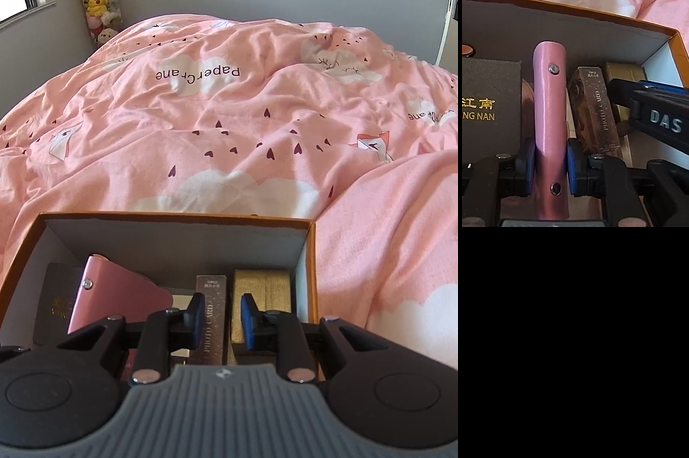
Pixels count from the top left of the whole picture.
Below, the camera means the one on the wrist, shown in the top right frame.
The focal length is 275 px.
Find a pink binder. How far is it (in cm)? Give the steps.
Pixel: (549, 106)
Opposite edges: (535, 131), (566, 130)
Apparent span = sqrt((566 - 535)^2 + (131 - 130)^2) = 31 px
True span ≈ 1.6 cm
Depth = focal length * true span / apparent span = 275 * 1.6 / 31 = 14.2 cm
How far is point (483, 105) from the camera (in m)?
0.177
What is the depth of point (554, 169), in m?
0.131
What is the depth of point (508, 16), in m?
0.190
